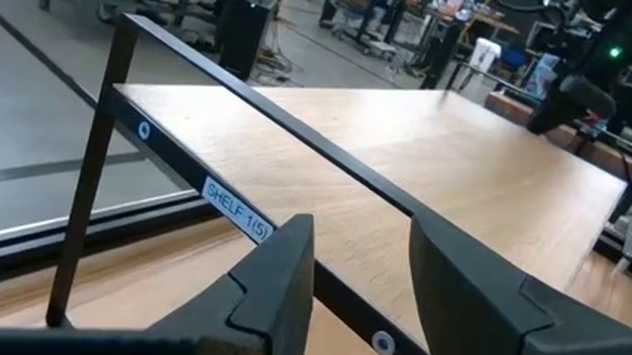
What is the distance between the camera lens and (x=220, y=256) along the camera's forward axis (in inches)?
14.93

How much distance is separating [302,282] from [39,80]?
9.319 feet

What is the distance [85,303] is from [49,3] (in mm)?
3958

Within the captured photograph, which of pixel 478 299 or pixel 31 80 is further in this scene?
pixel 31 80

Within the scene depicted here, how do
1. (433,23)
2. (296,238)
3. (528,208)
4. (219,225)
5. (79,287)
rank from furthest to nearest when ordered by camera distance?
1. (433,23)
2. (219,225)
3. (79,287)
4. (528,208)
5. (296,238)

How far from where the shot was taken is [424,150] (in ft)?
0.97

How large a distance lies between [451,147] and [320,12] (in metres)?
5.08

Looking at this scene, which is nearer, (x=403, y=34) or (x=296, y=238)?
(x=296, y=238)

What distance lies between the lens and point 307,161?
218mm

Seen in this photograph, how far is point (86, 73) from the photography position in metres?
2.75

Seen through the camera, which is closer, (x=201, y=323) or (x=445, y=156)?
(x=201, y=323)

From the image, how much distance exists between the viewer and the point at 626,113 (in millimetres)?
1695

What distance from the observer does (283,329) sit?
0.07 meters

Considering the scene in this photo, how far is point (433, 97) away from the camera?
17.93 inches

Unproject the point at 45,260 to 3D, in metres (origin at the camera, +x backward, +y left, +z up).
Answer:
(-0.310, 0.172, -0.053)

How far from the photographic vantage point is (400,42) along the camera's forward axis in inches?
197.88

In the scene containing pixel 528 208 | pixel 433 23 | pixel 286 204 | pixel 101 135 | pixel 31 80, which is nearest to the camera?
pixel 286 204

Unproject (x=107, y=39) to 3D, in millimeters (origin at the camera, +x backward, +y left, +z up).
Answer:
(-3397, 1483, 987)

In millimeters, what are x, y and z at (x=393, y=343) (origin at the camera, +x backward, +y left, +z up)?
(-136, -22, -46)

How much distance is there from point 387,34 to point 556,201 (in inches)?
194.86

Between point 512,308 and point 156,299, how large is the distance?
289 mm

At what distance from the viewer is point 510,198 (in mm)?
278

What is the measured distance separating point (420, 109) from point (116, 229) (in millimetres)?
248
